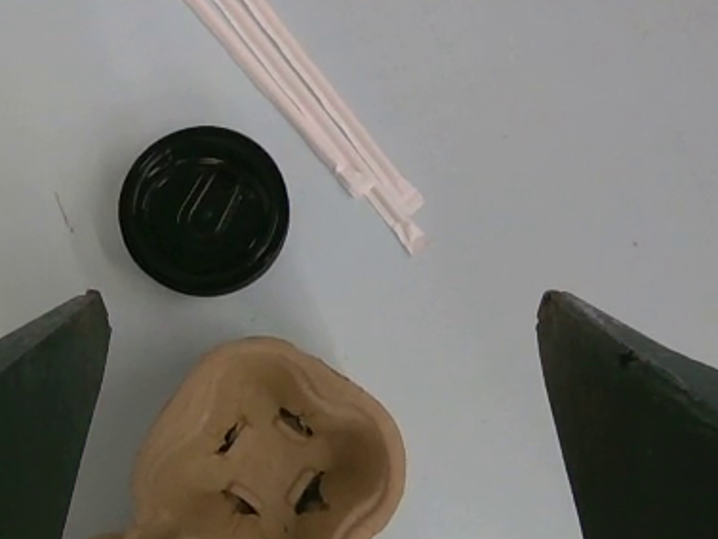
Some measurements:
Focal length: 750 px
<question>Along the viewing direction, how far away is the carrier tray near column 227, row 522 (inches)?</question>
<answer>I'd say 13.2 inches.</answer>
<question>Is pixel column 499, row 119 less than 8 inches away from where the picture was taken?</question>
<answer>nope</answer>
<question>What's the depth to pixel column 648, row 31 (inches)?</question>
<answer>18.9 inches or so.</answer>
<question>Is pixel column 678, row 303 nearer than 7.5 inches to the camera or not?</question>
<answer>nope</answer>
